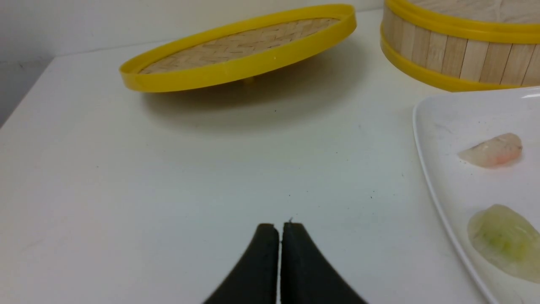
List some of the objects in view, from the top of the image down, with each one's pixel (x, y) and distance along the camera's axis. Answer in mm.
yellow wooden round basket: [449, 45], 367 mm
yellow round tray: [247, 49], 499 mm
white tray: [445, 125], 343 mm

